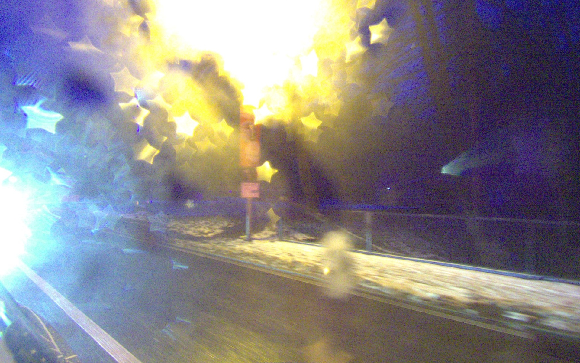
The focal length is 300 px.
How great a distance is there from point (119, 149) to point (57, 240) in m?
64.0

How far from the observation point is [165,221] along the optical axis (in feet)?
42.2

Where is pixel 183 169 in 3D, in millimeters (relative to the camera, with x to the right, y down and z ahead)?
(-17136, -1749, 50736)

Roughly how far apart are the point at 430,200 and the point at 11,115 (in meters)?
54.3

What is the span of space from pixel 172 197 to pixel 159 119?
1223 inches

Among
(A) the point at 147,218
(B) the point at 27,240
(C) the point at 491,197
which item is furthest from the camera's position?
(A) the point at 147,218

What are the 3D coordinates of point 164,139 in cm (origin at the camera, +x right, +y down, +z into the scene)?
(-2972, -965, 7395)

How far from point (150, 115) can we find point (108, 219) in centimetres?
6389

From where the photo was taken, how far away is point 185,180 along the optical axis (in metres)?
47.6

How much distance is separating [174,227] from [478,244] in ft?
40.3

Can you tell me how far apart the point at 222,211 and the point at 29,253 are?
593 inches

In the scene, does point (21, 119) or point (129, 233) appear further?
point (21, 119)

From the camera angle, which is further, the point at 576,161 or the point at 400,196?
the point at 400,196

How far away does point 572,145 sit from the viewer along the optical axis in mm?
18736

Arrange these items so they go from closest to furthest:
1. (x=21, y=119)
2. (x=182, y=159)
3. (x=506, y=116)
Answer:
(x=506, y=116), (x=21, y=119), (x=182, y=159)

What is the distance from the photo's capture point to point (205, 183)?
4719 centimetres

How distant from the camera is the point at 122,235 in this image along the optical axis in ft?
33.6

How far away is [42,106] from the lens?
3438 cm

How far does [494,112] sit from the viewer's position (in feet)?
61.6

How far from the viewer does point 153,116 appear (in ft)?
236

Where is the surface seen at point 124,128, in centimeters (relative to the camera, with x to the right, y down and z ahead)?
(-3848, -1205, 7182)

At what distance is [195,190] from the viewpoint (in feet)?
149
